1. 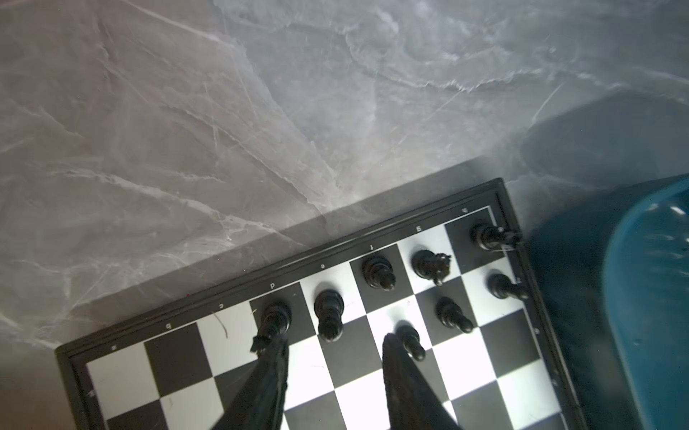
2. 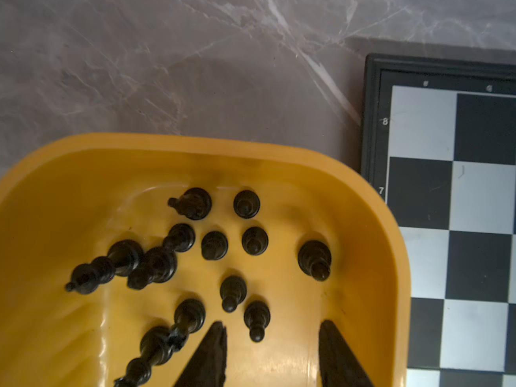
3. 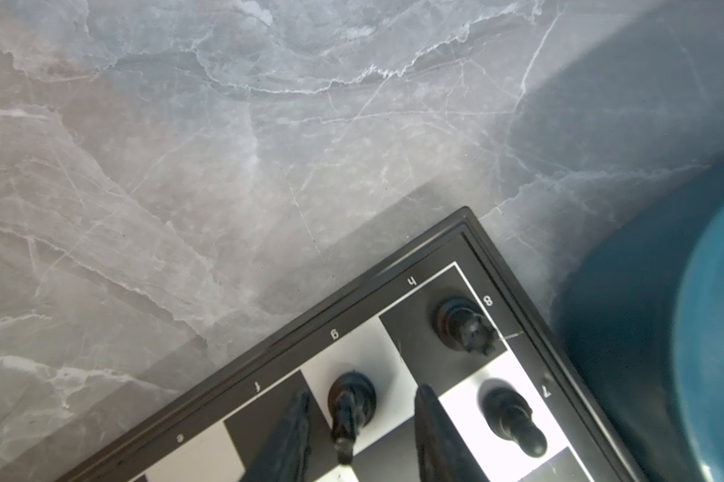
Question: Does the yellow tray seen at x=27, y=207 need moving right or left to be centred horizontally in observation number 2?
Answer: right

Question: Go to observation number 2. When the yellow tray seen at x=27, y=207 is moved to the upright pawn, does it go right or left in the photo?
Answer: right

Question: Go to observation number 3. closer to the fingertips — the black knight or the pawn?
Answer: the black knight

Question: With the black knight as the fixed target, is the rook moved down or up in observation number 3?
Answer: down

